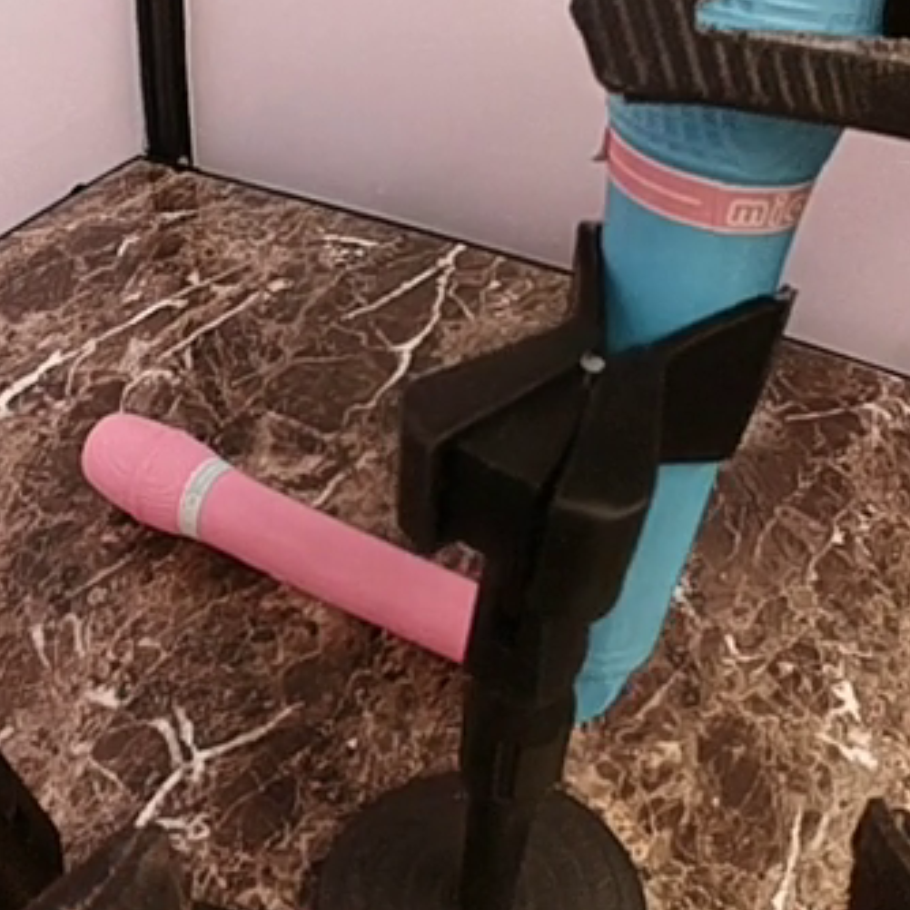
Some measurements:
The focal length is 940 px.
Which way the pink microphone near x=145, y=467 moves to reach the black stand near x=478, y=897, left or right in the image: right.
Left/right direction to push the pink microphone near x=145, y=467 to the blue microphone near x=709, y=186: right.
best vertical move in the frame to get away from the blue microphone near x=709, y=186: down
